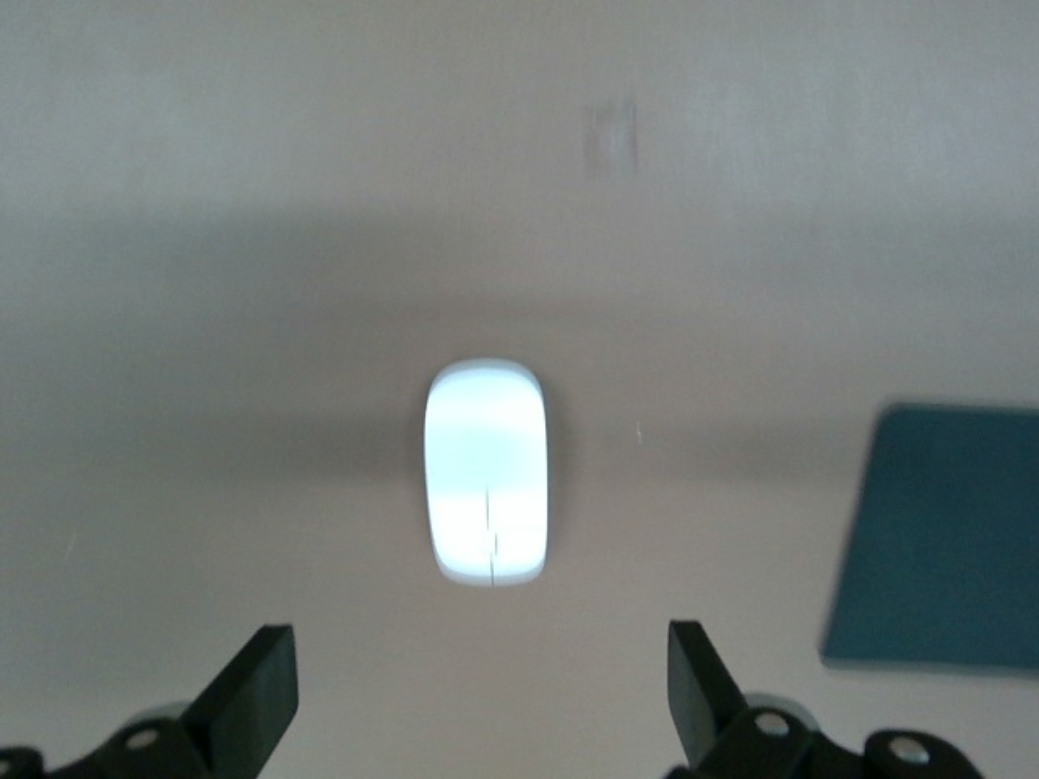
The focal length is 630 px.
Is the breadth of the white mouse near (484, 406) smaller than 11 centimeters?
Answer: yes
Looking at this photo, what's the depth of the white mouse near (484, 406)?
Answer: roughly 30.3 centimeters
